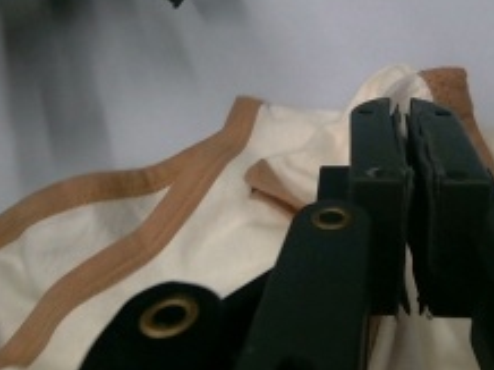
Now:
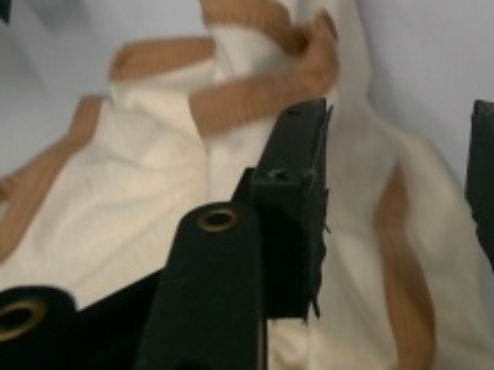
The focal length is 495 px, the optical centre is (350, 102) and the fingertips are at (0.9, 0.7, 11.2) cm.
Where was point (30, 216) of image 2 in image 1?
[183, 218]
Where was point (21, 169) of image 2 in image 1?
[167, 162]
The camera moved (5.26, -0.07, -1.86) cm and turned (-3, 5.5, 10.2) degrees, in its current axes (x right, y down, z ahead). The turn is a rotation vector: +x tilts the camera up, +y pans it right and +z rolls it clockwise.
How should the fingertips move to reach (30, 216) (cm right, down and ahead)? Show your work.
Match in image 1: (183, 218)
Lens distortion: small
Corrected for the turn = (183, 218) rotated by (3, -5.5, -10.2) degrees = (153, 227)
Disparity in x = 153 - 30 = 123 px
Pixels from centre = 153 - 350 = -197 px
Depth = (focal length × move right - pixels from centre × move ahead) / disparity = (495 × 5.26 - (-197) × (-1.86)) / 123 = (2603.7 - 366.42) / 123 = 2237.28 / 123 = 18.2 cm
Right of the camera = (x - centre x) × depth / focal length = (30 - 350) × 18.2 / 495 = -11.8 cm
Down from the camera = (y - centre y) × depth / focal length = (216 - 102) × 18.2 / 495 = 4.2 cm
Offset = (right, down, depth) - fingertips = (-11.8, 4.2, 18.2) - (0.9, 0.7, 11.2) = (-12.7, 3.5, 7.0) cm
Between the fingers? no
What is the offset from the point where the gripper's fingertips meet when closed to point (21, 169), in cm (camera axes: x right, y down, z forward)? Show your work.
Match in image 1: (167, 162)
Lens distortion: small
Corrected for the turn = (167, 162) rotated by (3, -5.5, -10.2) degrees = (124, 175)
Disparity in x = 124 - 21 = 103 px
Pixels from centre = 124 - 350 = -226 px
Depth = (focal length × move right - pixels from centre × move ahead) / disparity = (495 × 5.26 - (-226) × (-1.86)) / 103 = (2603.7 - 420.36) / 103 = 2183.34 / 103 = 21.2 cm
Right of the camera ≈ -14.3 cm
Down from the camera ≈ 2.9 cm
Offset = (right, down, depth) - fingertips = (-14.3, 2.9, 21.2) - (0.9, 0.7, 11.2) = (-15.2, 2.2, 10.0) cm
Between the fingers? no
